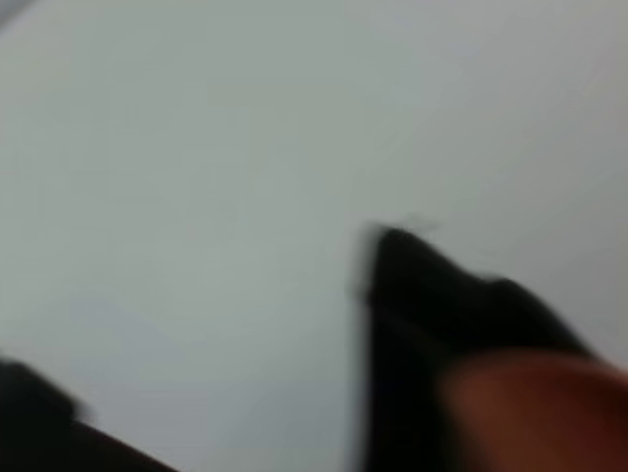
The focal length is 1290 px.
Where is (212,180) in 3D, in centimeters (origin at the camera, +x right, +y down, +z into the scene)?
(-4.3, -2.3, 54.2)

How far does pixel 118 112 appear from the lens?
593 mm

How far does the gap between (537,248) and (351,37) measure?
0.153 meters

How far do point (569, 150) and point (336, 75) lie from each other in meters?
0.116

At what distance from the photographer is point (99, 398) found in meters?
0.489

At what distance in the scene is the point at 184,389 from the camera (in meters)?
0.477

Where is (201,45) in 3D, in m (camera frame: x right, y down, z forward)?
(-0.052, -0.089, 0.601)

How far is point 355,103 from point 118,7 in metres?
0.169

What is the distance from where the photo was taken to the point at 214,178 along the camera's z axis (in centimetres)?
54.1

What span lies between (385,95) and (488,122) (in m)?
0.050

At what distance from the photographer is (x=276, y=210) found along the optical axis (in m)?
0.516

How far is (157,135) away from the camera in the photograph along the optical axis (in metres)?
0.573

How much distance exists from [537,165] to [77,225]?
198mm

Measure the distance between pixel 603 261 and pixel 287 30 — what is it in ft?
0.666

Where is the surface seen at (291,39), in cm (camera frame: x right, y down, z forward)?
(-1.0, -8.8, 58.0)

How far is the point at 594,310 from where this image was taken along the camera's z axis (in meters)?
0.437

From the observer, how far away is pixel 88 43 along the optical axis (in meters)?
0.637

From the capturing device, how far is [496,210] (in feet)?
1.564
